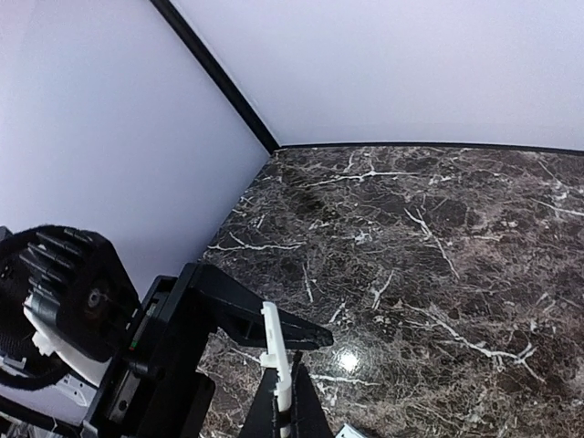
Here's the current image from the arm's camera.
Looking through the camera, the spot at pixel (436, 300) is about 40 centimetres away.
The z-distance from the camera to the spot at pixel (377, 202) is 57 centimetres.
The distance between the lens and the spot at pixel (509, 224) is 40 centimetres.
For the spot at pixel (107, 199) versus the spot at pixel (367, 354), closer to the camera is the spot at pixel (367, 354).
